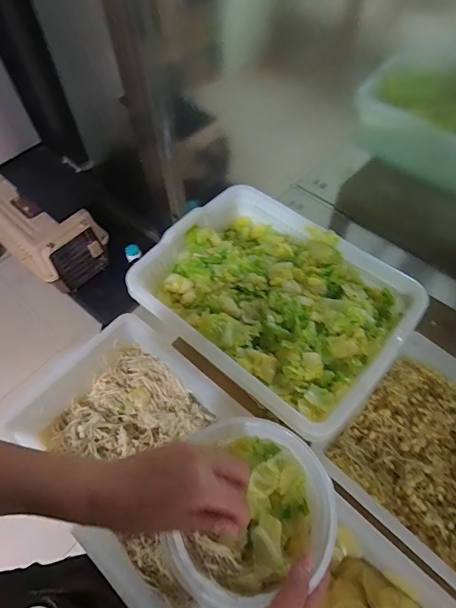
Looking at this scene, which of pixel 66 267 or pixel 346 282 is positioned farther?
pixel 66 267

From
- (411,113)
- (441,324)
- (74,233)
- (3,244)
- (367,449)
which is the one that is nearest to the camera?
(367,449)

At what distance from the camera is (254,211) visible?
2.803 feet

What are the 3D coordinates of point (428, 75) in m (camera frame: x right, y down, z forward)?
(0.460, -0.525, 0.909)

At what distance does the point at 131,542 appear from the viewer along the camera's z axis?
58.4 centimetres

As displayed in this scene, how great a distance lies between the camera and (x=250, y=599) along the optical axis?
0.359 meters

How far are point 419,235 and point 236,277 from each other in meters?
0.620

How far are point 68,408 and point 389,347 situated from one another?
0.546 meters

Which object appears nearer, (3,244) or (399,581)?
(399,581)

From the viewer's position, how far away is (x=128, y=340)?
74.4 centimetres

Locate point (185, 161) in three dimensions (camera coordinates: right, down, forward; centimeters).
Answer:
(-21.1, -70.7, 196.4)

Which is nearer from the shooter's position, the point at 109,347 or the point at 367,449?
the point at 367,449

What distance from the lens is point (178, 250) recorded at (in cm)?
76.0

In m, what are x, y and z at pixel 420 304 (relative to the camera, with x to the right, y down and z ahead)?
(0.313, 0.000, 0.641)

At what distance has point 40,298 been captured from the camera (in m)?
2.212

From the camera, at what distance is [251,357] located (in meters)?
0.618

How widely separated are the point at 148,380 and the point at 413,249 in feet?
2.640

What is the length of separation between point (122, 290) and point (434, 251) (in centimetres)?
160.2

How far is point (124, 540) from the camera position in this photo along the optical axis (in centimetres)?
59.1

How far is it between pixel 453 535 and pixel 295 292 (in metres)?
0.417

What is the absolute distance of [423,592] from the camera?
1.703 ft

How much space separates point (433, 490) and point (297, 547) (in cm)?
31.2

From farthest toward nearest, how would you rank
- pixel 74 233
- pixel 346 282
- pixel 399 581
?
1. pixel 74 233
2. pixel 346 282
3. pixel 399 581
